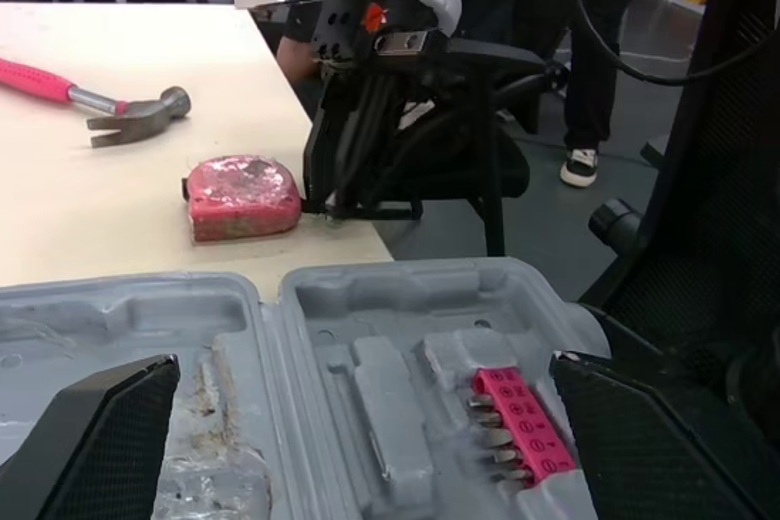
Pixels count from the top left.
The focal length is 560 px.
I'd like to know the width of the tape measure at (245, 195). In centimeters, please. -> 5.8 centimeters
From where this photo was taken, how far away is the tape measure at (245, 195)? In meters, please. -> 0.292 meters
